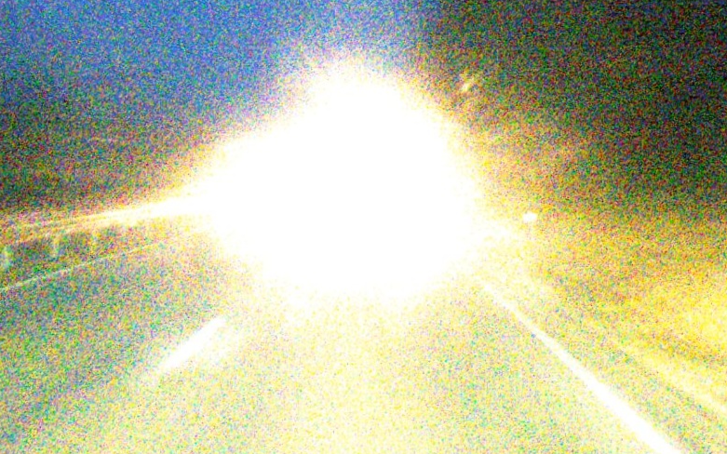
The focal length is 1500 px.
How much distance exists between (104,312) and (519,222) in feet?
79.1

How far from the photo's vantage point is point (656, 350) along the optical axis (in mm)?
12665

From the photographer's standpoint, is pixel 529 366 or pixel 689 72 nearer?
pixel 529 366

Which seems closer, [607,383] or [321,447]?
[321,447]

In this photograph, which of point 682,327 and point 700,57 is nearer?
point 682,327

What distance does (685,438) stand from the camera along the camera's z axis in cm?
908

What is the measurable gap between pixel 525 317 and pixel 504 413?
727cm

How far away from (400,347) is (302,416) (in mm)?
4507

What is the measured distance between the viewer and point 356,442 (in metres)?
8.84

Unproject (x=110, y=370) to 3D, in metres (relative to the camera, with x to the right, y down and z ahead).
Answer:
(-2.02, 1.09, 12.11)

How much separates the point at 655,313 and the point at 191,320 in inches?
201

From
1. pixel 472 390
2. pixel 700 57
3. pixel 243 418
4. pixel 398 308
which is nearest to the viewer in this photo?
pixel 243 418

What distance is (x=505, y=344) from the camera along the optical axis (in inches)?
575

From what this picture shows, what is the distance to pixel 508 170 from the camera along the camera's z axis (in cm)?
6271

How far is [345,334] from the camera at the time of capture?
14.9 m

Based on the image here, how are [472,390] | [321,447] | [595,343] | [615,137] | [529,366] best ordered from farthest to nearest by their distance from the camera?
[615,137], [595,343], [529,366], [472,390], [321,447]

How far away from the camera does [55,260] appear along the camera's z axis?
89.3 ft

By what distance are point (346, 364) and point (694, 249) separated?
29.1 feet

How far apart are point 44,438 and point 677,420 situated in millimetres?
4022

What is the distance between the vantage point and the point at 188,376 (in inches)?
463

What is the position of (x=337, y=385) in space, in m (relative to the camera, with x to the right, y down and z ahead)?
(-0.19, 1.13, 11.33)

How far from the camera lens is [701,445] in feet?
29.0

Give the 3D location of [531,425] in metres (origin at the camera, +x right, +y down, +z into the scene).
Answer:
(1.07, 1.20, 9.56)
